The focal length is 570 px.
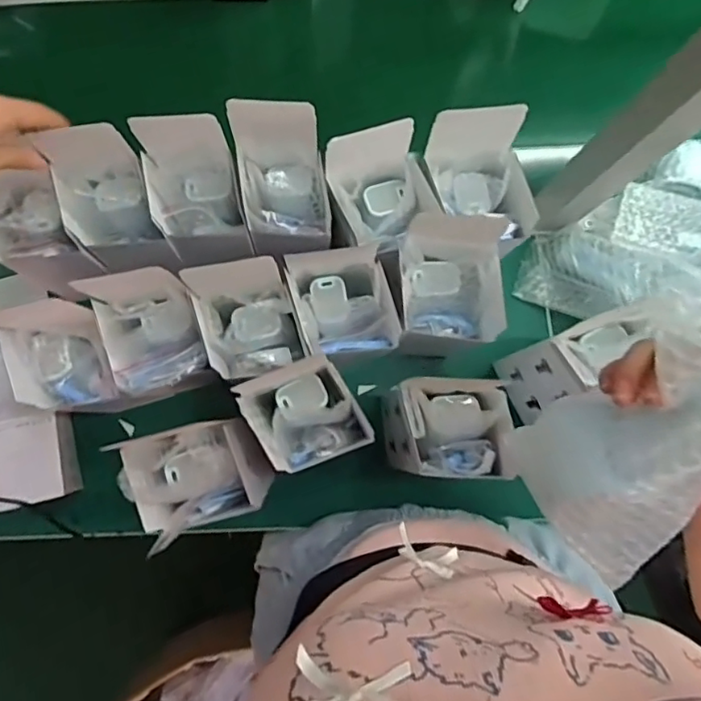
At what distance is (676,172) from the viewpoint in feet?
2.00

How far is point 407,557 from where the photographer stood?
38.6 centimetres

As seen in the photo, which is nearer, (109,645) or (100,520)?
(100,520)

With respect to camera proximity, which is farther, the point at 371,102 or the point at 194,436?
the point at 371,102

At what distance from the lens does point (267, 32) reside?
0.75m

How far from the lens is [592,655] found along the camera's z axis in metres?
0.27

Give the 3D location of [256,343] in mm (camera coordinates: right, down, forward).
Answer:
(-82, -10, 480)

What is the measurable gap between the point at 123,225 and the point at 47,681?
4.234 feet

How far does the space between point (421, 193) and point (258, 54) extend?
48.5 centimetres

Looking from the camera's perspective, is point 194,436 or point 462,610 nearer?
point 462,610

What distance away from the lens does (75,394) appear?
1.532 feet

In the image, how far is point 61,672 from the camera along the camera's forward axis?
1374mm

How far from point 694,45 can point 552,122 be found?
67.7 centimetres

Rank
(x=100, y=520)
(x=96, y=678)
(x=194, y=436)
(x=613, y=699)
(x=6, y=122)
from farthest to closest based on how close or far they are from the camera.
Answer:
(x=96, y=678), (x=100, y=520), (x=194, y=436), (x=6, y=122), (x=613, y=699)

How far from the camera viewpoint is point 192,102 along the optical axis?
86.7 cm

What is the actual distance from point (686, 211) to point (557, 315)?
0.16 meters

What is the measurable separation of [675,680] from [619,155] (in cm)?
38.0

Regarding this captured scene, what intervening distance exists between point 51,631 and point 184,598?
312mm

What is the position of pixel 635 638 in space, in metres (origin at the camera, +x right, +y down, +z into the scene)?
(0.120, 0.119, 0.284)

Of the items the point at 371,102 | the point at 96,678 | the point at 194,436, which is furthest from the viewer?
the point at 96,678

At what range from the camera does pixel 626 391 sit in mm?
312

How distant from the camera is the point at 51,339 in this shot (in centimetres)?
45.2

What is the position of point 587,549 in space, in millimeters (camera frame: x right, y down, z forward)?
(130, 106, 358)
